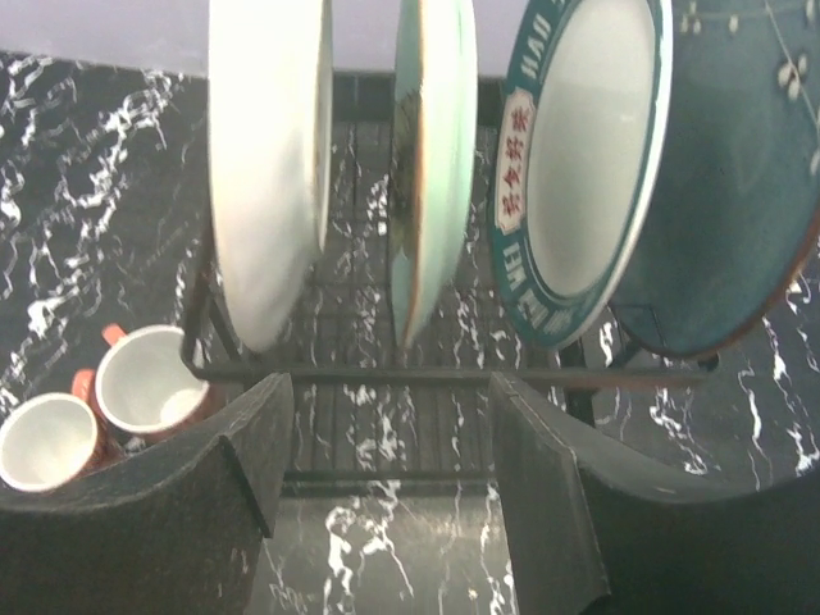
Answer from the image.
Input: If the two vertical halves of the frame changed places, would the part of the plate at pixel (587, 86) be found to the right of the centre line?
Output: no
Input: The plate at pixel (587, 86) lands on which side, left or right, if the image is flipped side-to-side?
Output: left
